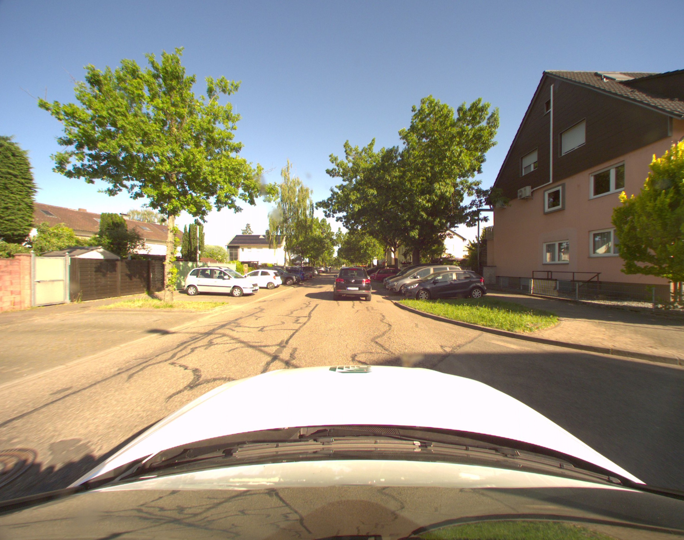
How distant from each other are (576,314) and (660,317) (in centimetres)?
183

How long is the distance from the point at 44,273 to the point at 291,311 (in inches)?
365

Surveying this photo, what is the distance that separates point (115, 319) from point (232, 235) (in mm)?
56776

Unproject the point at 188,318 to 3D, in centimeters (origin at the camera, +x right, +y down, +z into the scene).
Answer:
(-525, 163, 851)

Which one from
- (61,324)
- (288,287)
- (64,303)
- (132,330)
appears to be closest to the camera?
(132,330)

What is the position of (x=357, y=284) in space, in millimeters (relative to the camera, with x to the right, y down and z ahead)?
(478, 704, 11488)

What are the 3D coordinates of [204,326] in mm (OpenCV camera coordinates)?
(-4134, 1656, 7452)

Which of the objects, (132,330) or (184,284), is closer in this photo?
(132,330)

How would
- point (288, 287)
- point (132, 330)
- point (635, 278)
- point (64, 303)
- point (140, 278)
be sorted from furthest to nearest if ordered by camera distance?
point (288, 287) > point (140, 278) > point (635, 278) > point (64, 303) > point (132, 330)

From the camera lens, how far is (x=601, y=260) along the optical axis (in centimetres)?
1219

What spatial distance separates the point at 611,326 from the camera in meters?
6.25

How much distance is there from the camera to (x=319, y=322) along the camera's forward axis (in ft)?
24.1

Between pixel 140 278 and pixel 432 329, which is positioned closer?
pixel 432 329

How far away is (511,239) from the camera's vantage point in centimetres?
1865

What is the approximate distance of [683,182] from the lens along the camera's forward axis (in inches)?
264

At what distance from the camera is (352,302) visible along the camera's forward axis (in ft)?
39.6

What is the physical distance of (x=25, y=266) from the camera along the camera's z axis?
29.1 ft

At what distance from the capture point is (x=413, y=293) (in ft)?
40.6

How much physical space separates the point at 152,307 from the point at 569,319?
1389 centimetres

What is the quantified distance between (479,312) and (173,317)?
9834 millimetres

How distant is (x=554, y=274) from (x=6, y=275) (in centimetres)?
2415

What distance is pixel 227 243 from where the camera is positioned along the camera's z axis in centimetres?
5711
